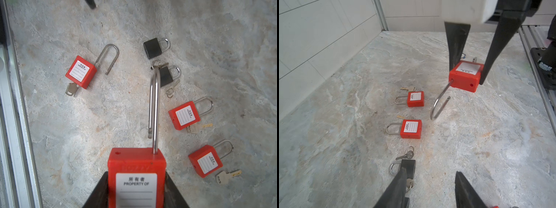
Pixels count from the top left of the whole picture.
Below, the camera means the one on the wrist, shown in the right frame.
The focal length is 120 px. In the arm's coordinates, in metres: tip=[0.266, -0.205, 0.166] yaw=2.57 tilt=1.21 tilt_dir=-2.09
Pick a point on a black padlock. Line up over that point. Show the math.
Black padlock: at (410, 164)
Where the gripper would land: (440, 202)
Offset right in the picture ≈ -0.057 m
Offset up in the picture ≈ 0.057 m
Picture right, in the arm's axes = (cos(yaw), sin(yaw)) = (cos(2.57), sin(2.57)) = (-0.841, 0.541)
Picture up, in the arm's axes = (-sin(yaw), cos(yaw)) = (-0.541, -0.841)
Move = offset right × picture right + offset up × picture up = -0.057 × (-0.841, 0.541) + 0.057 × (-0.541, -0.841) = (0.017, -0.079) m
Target = tip + move = (0.266, -0.205) + (0.017, -0.079) = (0.283, -0.284) m
Length of the move = √(0.017² + (-0.079)²) = 0.081 m
Lined up before moving (within 0.02 m)? 0.081 ≥ 0.02, so no
